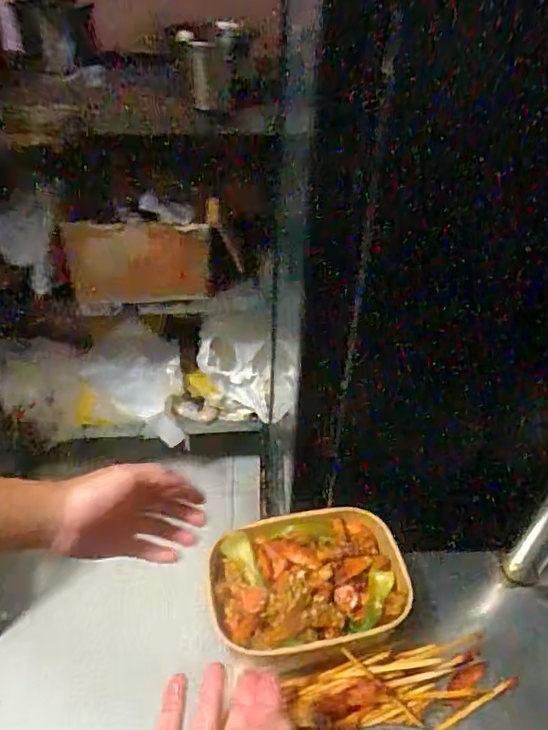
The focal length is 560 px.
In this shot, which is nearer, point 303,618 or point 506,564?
point 303,618

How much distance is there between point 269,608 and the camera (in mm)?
479

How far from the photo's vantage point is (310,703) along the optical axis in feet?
1.516

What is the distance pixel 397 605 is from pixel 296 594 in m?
0.086

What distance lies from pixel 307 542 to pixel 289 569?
0.109ft

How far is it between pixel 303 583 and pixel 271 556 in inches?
1.76

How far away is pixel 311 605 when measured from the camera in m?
0.476

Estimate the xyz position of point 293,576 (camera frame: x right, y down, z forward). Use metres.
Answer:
(0.017, 0.186, 0.496)

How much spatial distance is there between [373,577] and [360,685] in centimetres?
8.7

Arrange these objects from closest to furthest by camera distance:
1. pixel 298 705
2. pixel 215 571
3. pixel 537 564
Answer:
pixel 298 705 < pixel 215 571 < pixel 537 564

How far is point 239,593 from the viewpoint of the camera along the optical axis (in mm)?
500

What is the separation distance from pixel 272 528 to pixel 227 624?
93mm

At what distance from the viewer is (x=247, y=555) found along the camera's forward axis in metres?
0.515

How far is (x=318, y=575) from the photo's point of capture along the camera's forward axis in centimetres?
50.3

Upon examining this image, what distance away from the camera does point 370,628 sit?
0.460 metres

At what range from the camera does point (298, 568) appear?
50.9 centimetres

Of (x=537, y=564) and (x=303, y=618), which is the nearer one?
(x=303, y=618)

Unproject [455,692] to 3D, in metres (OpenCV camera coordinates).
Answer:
(0.155, 0.280, 0.482)

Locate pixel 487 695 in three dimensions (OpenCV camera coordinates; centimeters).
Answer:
(18.4, 28.5, 48.7)

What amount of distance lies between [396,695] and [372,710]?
0.023 meters

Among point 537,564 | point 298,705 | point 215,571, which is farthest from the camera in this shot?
point 537,564

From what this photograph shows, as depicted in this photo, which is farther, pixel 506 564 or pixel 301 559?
pixel 506 564

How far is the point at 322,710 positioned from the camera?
1.516 ft
